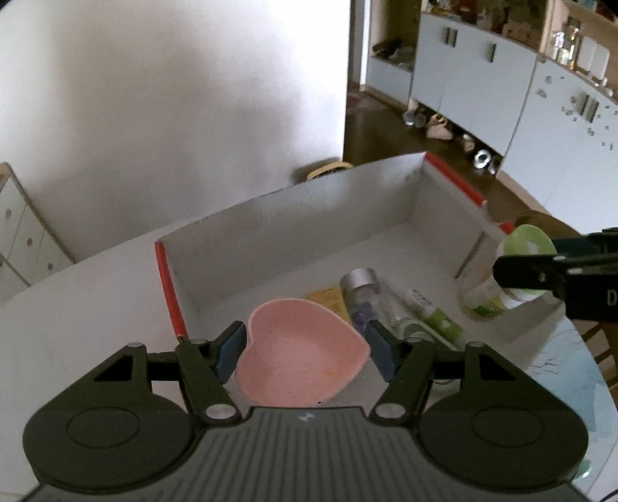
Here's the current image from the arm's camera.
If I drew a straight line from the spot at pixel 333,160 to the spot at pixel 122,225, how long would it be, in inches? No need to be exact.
About 38 inches.
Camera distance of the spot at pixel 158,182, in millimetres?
About 956 millimetres.
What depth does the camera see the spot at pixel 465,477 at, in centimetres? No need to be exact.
About 3 centimetres.
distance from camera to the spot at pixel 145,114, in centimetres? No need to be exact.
About 75 centimetres.
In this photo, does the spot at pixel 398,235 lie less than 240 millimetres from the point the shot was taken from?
No.
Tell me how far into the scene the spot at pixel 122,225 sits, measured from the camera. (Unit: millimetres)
About 993 millimetres.
